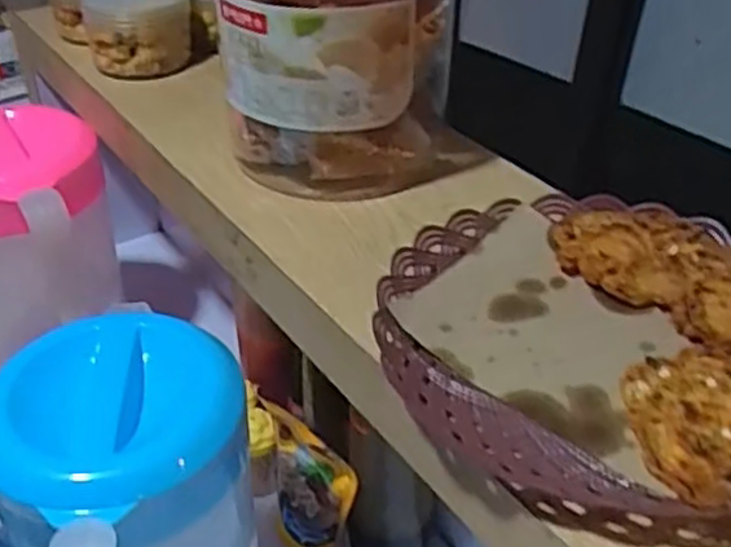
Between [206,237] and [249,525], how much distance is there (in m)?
0.20

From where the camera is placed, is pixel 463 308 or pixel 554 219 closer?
pixel 463 308

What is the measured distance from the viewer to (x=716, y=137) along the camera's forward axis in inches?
83.94

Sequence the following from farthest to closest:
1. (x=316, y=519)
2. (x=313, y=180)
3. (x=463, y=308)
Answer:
(x=316, y=519), (x=313, y=180), (x=463, y=308)

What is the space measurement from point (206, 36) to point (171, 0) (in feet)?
0.17

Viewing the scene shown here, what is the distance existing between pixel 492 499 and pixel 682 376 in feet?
0.37

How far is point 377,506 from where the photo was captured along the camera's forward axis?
24.86 inches

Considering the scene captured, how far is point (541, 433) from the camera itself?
0.39 meters

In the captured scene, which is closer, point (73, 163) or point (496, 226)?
point (496, 226)

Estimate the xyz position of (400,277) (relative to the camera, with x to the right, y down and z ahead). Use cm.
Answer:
(1.9, 0.2, 46.1)

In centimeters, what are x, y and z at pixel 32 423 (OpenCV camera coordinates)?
(-18.0, 8.1, 44.2)

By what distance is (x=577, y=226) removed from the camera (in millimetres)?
501

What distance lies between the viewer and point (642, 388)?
0.40m

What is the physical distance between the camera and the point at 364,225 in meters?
0.53

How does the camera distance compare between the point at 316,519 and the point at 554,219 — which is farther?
the point at 316,519

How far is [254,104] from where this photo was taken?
0.52 m

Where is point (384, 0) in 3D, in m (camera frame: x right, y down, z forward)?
(0.011, -0.159, 0.489)

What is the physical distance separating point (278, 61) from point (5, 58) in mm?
964

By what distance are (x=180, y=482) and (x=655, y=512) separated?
23.6 cm

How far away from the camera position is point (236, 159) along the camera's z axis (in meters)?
0.58

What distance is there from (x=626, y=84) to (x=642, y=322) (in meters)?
1.81

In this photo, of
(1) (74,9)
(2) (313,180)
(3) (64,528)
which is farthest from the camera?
(1) (74,9)

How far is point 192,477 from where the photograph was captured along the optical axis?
17.54 inches
